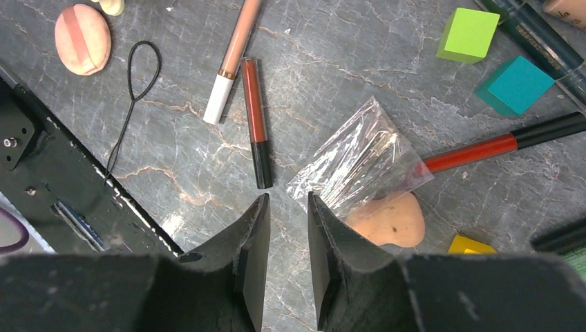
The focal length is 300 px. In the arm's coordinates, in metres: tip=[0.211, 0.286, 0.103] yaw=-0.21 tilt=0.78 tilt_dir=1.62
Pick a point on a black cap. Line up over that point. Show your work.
Black cap: at (261, 153)
Spot straight below the gripper: (317, 173)
Error right in the picture ≈ -0.044 m
Error up in the picture ≈ 0.015 m
Picture right, in the arm's axes = (cos(yaw), sin(yaw)) = (cos(-0.21), sin(-0.21)) = (0.978, -0.208)
Picture up, in the arm's axes = (-sin(yaw), cos(yaw)) = (0.208, 0.978)
Move = error right × picture right + error up × picture up = -0.044 × (0.978, -0.208) + 0.015 × (0.208, 0.978) = (-0.040, 0.024) m
Target = tip + move = (0.211, 0.286) + (-0.040, 0.024) = (0.171, 0.310) m
Distance to move = √((-0.040)² + 0.024²) = 0.047 m
Already lined up (within 0.02 m)? 0.047 ≥ 0.02, so no
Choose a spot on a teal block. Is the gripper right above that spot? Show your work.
Teal block: at (517, 83)
Spot straight below the gripper: (317, 173)
Error right in the picture ≈ 0.123 m
Error up in the picture ≈ 0.062 m
Picture right, in the arm's axes = (cos(yaw), sin(yaw)) = (cos(-0.21), sin(-0.21)) = (0.978, -0.208)
Picture up, in the arm's axes = (-sin(yaw), cos(yaw)) = (0.208, 0.978)
Move = error right × picture right + error up × picture up = 0.123 × (0.978, -0.208) + 0.062 × (0.208, 0.978) = (0.133, 0.035) m
Target = tip + move = (0.211, 0.286) + (0.133, 0.035) = (0.344, 0.321) m
Distance to move = √(0.133² + 0.035²) = 0.138 m
Lined up (within 0.02 m)? 0.138 ≥ 0.02, so no
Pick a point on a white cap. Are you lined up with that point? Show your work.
White cap: at (222, 84)
Spot straight below the gripper: (317, 173)
Error right in the picture ≈ -0.075 m
Error up in the picture ≈ 0.070 m
Picture right, in the arm's axes = (cos(yaw), sin(yaw)) = (cos(-0.21), sin(-0.21)) = (0.978, -0.208)
Picture up, in the arm's axes = (-sin(yaw), cos(yaw)) = (0.208, 0.978)
Move = error right × picture right + error up × picture up = -0.075 × (0.978, -0.208) + 0.070 × (0.208, 0.978) = (-0.059, 0.084) m
Target = tip + move = (0.211, 0.286) + (-0.059, 0.084) = (0.152, 0.370) m
Distance to move = √((-0.059)² + 0.084²) = 0.103 m
Lined up (within 0.02 m)? 0.103 ≥ 0.02, so no
